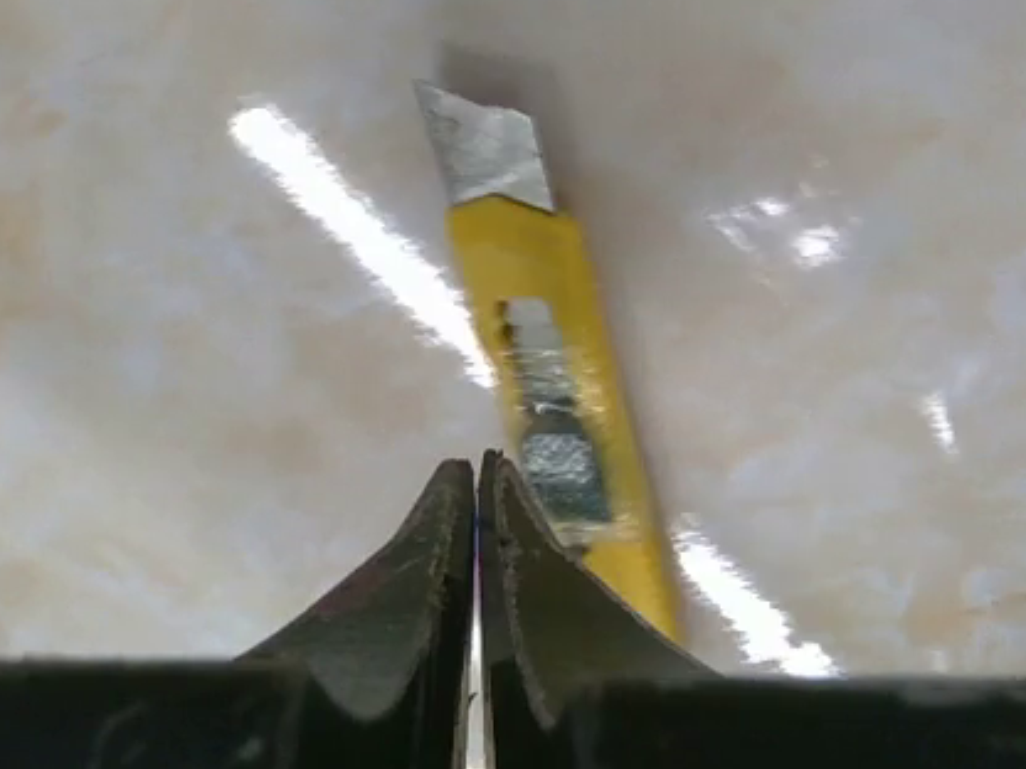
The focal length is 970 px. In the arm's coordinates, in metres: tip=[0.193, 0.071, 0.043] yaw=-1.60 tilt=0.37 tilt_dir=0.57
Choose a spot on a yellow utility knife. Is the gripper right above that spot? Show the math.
Yellow utility knife: pixel (541, 361)
Where the gripper would land: (514, 372)
Error right in the image ≈ 0.005 m
Error up in the image ≈ 0.003 m
Image right, in the arm's axes = (cos(yaw), sin(yaw)) = (cos(-1.60), sin(-1.60)) = (-0.029, -1.000)
Image up, in the arm's axes = (-sin(yaw), cos(yaw)) = (1.000, -0.029)
Move = error right * image right + error up * image up = 0.005 * (-0.029, -1.000) + 0.003 * (1.000, -0.029) = (0.003, -0.005) m
Goal = tip + move = (0.193, 0.071) + (0.003, -0.005) = (0.196, 0.066) m
Length of the move = sqrt(0.003^2 + (-0.005)^2) = 0.006 m
Lined up (within 0.02 m)? 0.006 < 0.02, so yes
